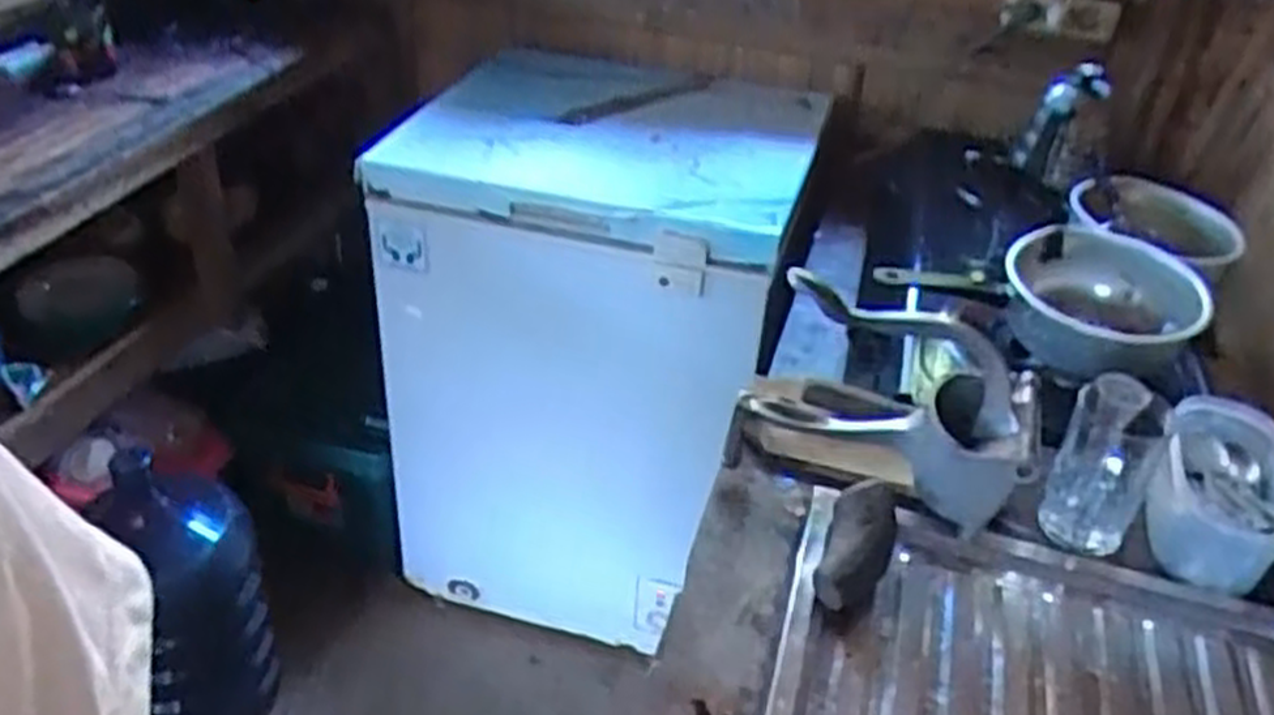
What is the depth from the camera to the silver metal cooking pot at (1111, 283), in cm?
108.6
